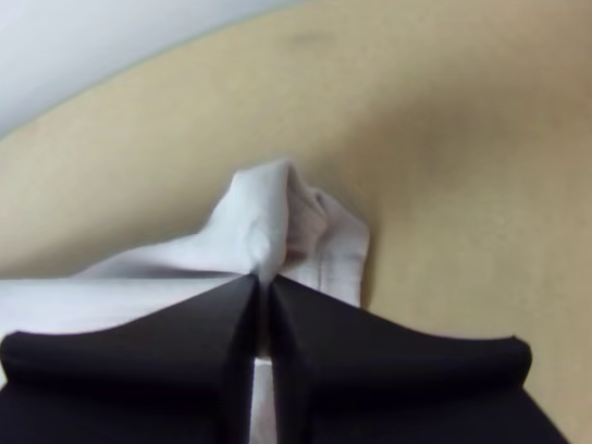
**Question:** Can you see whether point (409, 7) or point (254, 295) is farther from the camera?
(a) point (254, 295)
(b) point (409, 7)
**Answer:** (b) point (409, 7)

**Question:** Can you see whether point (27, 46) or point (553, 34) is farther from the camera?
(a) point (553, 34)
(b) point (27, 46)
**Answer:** (b) point (27, 46)

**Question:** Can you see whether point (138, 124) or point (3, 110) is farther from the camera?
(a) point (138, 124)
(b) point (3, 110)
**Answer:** (b) point (3, 110)

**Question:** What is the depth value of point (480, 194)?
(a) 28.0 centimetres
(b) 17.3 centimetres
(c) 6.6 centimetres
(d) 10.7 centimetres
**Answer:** (b) 17.3 centimetres

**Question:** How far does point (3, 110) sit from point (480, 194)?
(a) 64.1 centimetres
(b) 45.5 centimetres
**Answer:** (b) 45.5 centimetres

